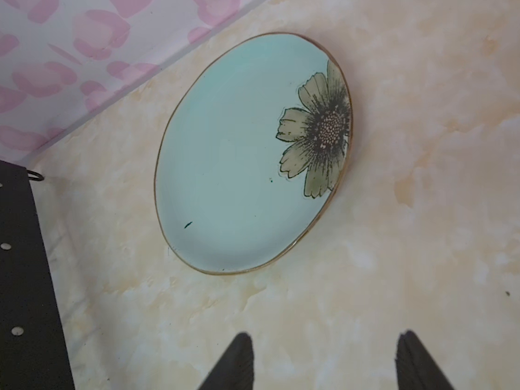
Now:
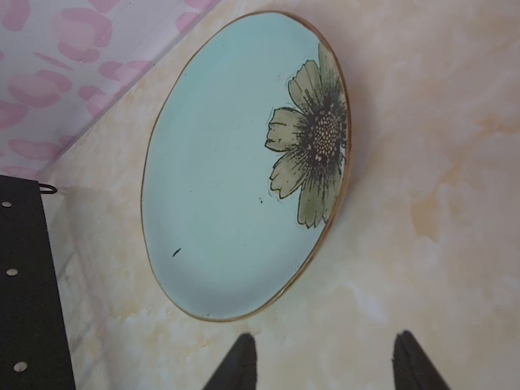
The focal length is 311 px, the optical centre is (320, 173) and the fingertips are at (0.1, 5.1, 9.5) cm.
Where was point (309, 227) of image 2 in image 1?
[315, 197]
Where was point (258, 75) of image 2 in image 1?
[272, 82]
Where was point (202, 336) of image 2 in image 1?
[207, 298]
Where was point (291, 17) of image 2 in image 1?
[305, 39]
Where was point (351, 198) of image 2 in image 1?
[348, 178]
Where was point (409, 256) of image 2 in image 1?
[392, 218]
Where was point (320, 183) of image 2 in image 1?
[324, 164]
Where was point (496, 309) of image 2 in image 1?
[453, 252]
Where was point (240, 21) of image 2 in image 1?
[259, 37]
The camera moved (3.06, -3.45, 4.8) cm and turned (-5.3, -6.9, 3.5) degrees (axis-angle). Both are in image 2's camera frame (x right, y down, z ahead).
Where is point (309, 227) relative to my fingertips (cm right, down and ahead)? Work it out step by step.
Match in image 1: (315, 197)
Lens distortion: small
Without the rotation = (315, 197) rotated by (5.3, 6.9, -3.5) degrees = (353, 167)
Shift in y = 167 - 227 = -60 px
Pixels from centre = 167 - 173 = -6 px
Depth = (focal length * move down - pixels from centre * move ahead) / shift = (311 * (-3.45) - (-6) * 4.8) / (-60) = (-1072.95 - (-28.8)) / (-60) = -1044.15 / (-60) = 17.4 cm
Right of the camera ≈ -0.6 cm
Down from the camera ≈ 2.8 cm
From the fingertips = (right, down, depth) - fingertips = (-0.6, 2.8, 17.4) - (0.1, 5.1, 9.5) = (-0.7, -2.3, 7.9) cm
Between the fingers? no
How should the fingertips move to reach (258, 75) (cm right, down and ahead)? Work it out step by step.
Match in image 1: (272, 82)
Lens distortion: small
Without the rotation = (272, 82) rotated by (5.3, 6.9, -3.5) degrees = (302, 53)
Shift in x = 302 - 258 = 44 px
Pixels from centre = 302 - 320 = -18 px
Depth = (focal length * move right - pixels from centre * move ahead) / shift = (311 * 3.06 - (-18) * 4.8) / 44 = (951.66 - (-86.4)) / 44 = 1038.06 / 44 = 23.6 cm
Right of the camera ≈ -4.7 cm
Down from the camera ≈ -7.0 cm
From the fingertips = (right, down, depth) - fingertips = (-4.7, -7.0, 23.6) - (0.1, 5.1, 9.5) = (-4.8, -12.1, 14.1) cm
Between the fingers? no
